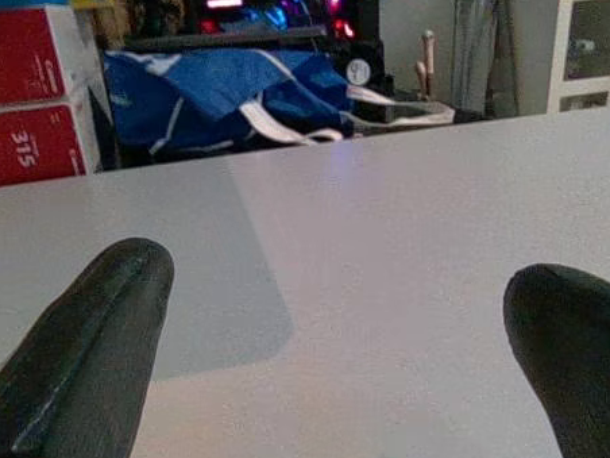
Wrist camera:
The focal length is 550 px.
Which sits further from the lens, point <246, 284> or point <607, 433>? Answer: point <246, 284>
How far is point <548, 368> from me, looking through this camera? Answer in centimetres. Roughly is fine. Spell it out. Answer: nine centimetres
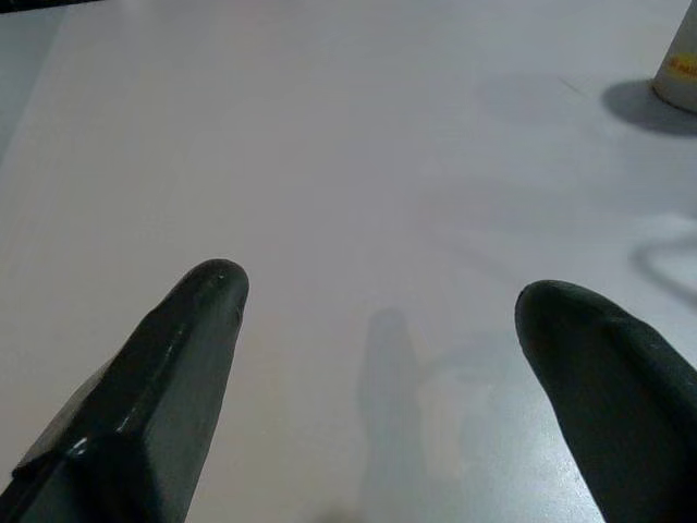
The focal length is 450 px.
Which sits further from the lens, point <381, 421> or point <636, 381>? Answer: point <381, 421>
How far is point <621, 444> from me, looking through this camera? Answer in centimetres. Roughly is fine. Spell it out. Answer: seven centimetres
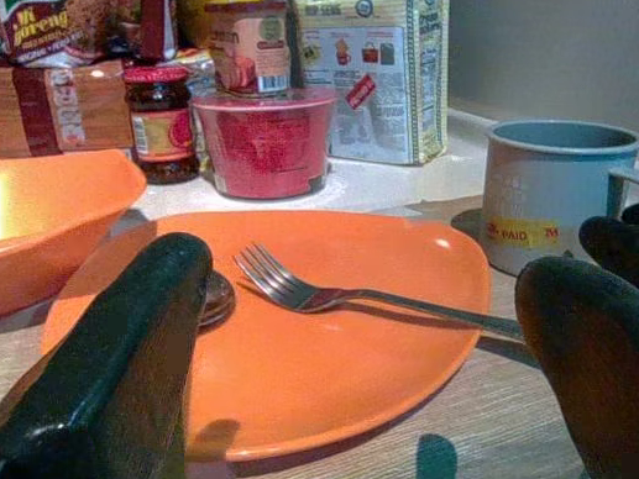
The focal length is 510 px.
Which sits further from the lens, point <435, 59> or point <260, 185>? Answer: point <435, 59>
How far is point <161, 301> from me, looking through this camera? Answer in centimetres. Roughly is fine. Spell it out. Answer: seven centimetres
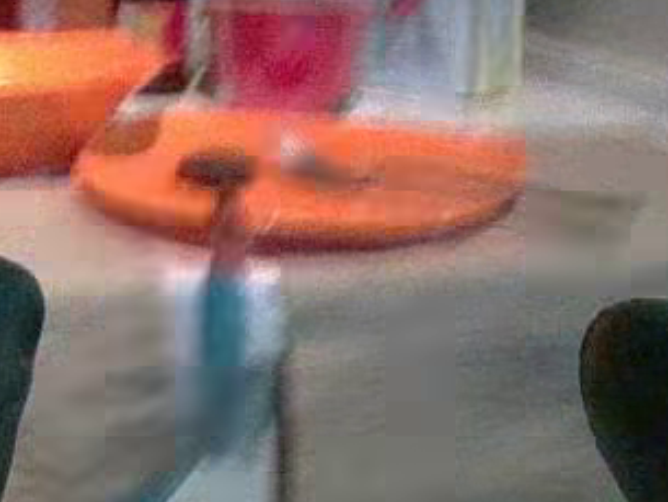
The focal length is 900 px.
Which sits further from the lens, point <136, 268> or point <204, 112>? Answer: point <204, 112>
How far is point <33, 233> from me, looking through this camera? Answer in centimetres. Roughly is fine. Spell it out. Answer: thirty-seven centimetres
